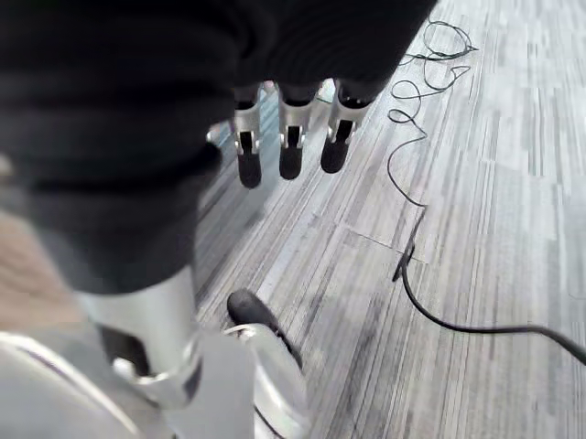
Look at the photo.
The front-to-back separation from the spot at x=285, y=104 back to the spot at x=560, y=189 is 670 millimetres.
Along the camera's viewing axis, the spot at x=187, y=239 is 96 millimetres out.
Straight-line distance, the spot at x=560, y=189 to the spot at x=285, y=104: 1043 millimetres.
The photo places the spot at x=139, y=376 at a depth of 113 millimetres.
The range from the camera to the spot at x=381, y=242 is 727 millimetres.
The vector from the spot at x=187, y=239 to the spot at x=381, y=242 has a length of 688 millimetres.
